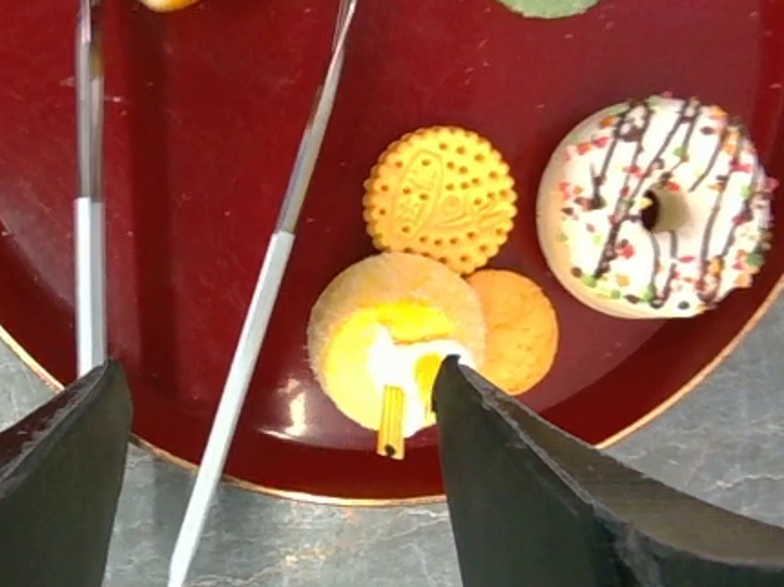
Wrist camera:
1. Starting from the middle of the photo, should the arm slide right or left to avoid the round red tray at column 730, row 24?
Left
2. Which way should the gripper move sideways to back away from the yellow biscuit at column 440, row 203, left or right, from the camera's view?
Left
